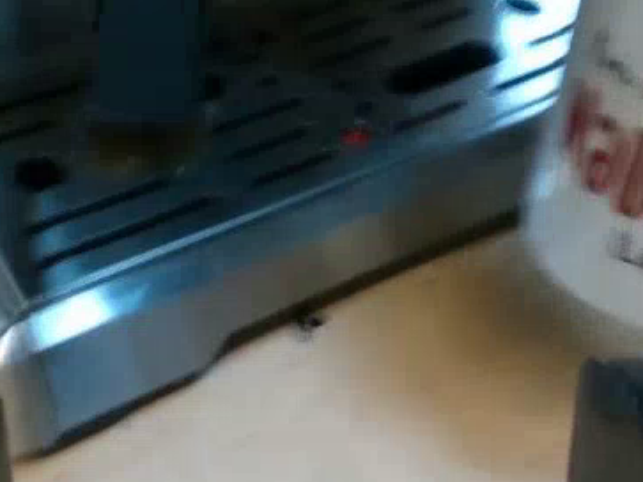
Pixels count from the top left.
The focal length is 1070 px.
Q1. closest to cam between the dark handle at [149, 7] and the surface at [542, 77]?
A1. The dark handle at [149, 7].

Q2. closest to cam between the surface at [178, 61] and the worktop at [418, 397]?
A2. The surface at [178, 61].

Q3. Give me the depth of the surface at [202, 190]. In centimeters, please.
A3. About 36.4 centimeters.

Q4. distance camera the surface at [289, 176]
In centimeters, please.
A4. About 37.4 centimeters.

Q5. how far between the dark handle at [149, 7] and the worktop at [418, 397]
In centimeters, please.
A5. About 22.0 centimeters.

